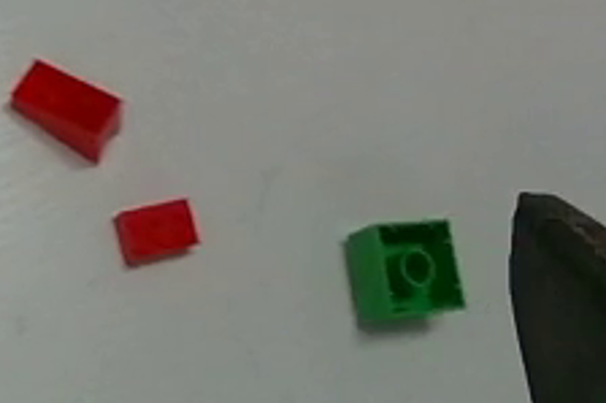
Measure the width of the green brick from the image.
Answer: 3.8 centimeters
